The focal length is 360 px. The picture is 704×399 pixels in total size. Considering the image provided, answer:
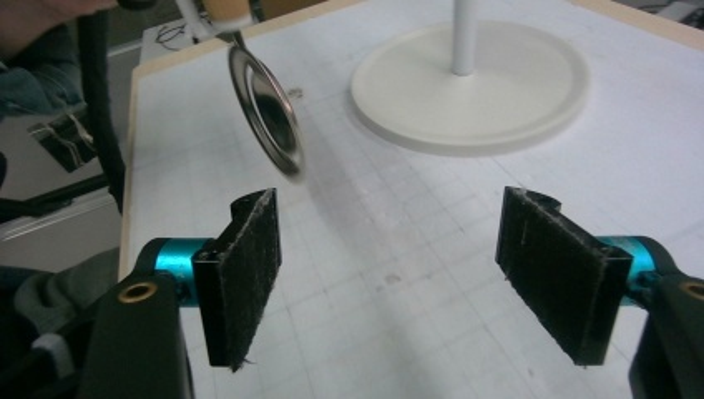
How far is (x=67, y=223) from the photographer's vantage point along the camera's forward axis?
127.9 centimetres

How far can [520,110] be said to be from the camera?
280mm

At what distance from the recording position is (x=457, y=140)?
0.269m

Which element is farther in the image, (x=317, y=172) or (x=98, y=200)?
(x=98, y=200)

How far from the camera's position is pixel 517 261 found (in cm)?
10.0

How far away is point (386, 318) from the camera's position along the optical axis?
0.198 meters

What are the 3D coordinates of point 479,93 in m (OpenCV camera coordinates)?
(0.108, -0.089, 0.303)

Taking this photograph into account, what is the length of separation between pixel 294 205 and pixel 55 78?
0.638 ft

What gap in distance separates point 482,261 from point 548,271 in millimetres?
133

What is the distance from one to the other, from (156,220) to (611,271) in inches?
11.56

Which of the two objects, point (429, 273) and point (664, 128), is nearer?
point (429, 273)

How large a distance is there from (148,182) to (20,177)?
1761 mm

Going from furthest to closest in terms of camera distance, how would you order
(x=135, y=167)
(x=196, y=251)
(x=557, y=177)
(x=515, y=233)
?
1. (x=135, y=167)
2. (x=557, y=177)
3. (x=515, y=233)
4. (x=196, y=251)

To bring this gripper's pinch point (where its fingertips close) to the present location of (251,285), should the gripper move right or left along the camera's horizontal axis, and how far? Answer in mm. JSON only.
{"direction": "left", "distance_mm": 32}

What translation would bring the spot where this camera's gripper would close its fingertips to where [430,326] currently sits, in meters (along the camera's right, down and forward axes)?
(0.033, 0.059, 0.078)

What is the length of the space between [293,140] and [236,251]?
121mm

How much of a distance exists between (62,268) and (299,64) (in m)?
1.184

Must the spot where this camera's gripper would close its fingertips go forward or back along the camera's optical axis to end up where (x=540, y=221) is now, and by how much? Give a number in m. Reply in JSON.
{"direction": "back", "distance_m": 0.026}

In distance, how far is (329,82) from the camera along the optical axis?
378 millimetres

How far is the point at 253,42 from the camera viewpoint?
18.99 inches

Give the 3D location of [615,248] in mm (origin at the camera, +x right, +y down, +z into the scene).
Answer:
(51, 9, 69)

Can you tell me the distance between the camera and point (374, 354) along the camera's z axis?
7.32 inches

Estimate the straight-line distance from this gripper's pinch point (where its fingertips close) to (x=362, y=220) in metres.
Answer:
0.134

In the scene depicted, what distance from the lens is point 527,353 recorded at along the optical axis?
174mm

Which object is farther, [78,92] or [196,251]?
[78,92]

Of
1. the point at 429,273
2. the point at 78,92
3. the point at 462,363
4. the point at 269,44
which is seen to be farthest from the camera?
the point at 269,44

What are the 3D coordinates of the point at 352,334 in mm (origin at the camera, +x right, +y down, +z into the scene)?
(1, 73, 195)
